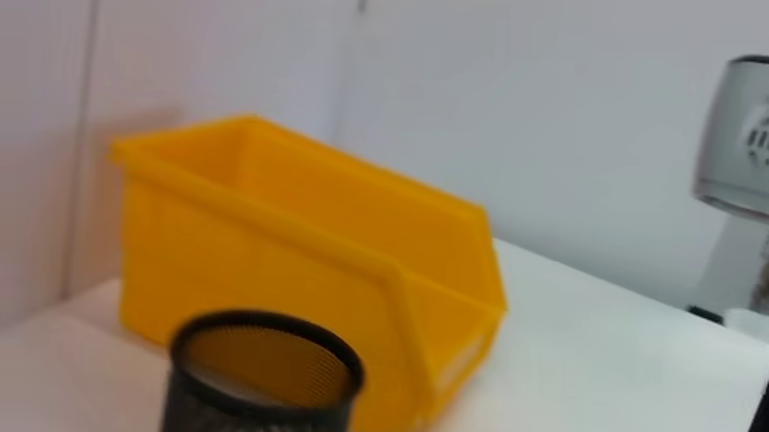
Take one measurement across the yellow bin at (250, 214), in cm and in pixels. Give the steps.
Physical size ≈ 23.7 cm
Opposite edges: (126, 201), (489, 348)
Size in pixels = √((489 − 126)² + (348 − 201)²) = 392 px
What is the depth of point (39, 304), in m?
0.56
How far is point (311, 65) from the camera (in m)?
0.82
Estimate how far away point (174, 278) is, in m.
0.53
